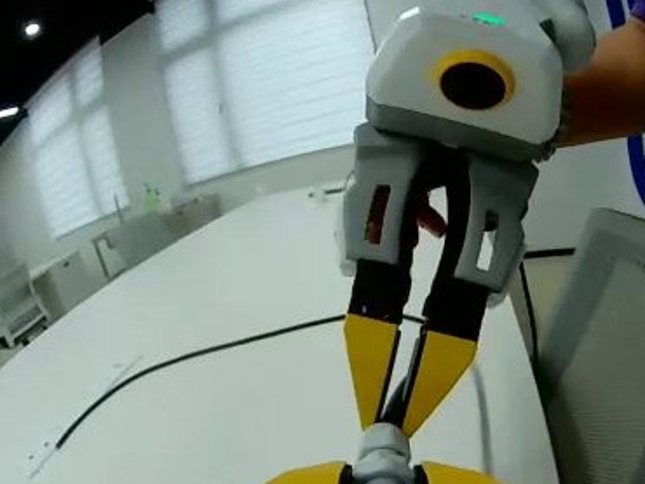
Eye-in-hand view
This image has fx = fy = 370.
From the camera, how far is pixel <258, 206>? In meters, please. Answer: Close to 1.90 m.
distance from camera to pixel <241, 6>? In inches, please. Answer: It's 99 in away.
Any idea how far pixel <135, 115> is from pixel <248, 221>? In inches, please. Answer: approx 99 in
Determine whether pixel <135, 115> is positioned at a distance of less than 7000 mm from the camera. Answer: Yes
